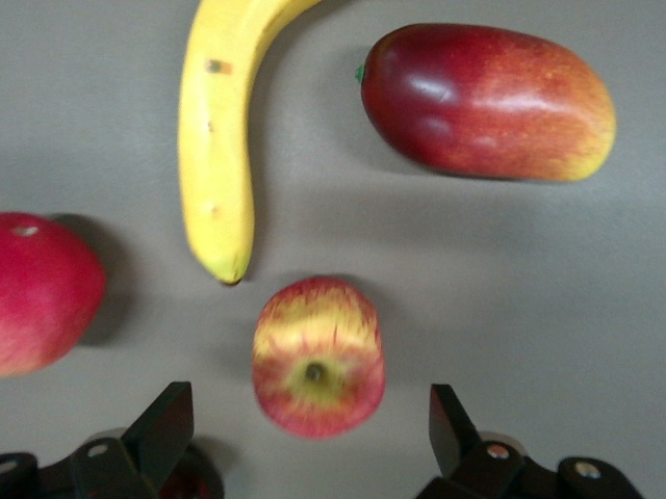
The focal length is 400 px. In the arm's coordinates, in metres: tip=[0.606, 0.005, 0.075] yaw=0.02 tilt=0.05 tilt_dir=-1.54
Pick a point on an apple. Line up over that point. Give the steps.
Apple: pixel (316, 352)
Where the gripper would land: (313, 385)
Error right in the picture ~ 0.001 m
Error up in the picture ~ 0.017 m
Picture right, in the arm's axes = (cos(yaw), sin(yaw)) = (cos(0.02), sin(0.02)) = (1.000, 0.020)
Picture up, in the arm's axes = (-sin(yaw), cos(yaw)) = (-0.020, 1.000)
Move = error right * picture right + error up * picture up = 0.001 * (1.000, 0.020) + 0.017 * (-0.020, 1.000) = (0.001, 0.017) m
Goal = tip + move = (0.606, 0.005) + (0.001, 0.017) = (0.607, 0.022) m
Length of the move = sqrt(0.001**2 + 0.017**2) = 0.017 m
Already lined up (within 0.02 m)? 0.017 < 0.02, so yes
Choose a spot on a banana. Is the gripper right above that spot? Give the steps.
Banana: pixel (216, 135)
Where the gripper would land: (313, 385)
Error right in the picture ~ -0.044 m
Error up in the picture ~ 0.114 m
Picture right, in the arm's axes = (cos(yaw), sin(yaw)) = (cos(0.02), sin(0.02)) = (1.000, 0.020)
Picture up, in the arm's axes = (-sin(yaw), cos(yaw)) = (-0.020, 1.000)
Move = error right * picture right + error up * picture up = -0.044 * (1.000, 0.020) + 0.114 * (-0.020, 1.000) = (-0.046, 0.113) m
Goal = tip + move = (0.606, 0.005) + (-0.046, 0.113) = (0.560, 0.118) m
Length of the move = sqrt((-0.046)**2 + 0.113**2) = 0.122 m
Lined up (within 0.02 m)? 0.122 >= 0.02, so no
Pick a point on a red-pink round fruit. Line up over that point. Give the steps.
Red-pink round fruit: pixel (42, 290)
Where the gripper would land: (313, 385)
Error right in the picture ~ -0.122 m
Error up in the picture ~ 0.045 m
Picture right, in the arm's axes = (cos(yaw), sin(yaw)) = (cos(0.02), sin(0.02)) = (1.000, 0.020)
Picture up, in the arm's axes = (-sin(yaw), cos(yaw)) = (-0.020, 1.000)
Move = error right * picture right + error up * picture up = -0.122 * (1.000, 0.020) + 0.045 * (-0.020, 1.000) = (-0.123, 0.043) m
Goal = tip + move = (0.606, 0.005) + (-0.123, 0.043) = (0.483, 0.048) m
Length of the move = sqrt((-0.123)**2 + 0.043**2) = 0.130 m
Already lined up (within 0.02 m)? 0.130 >= 0.02, so no
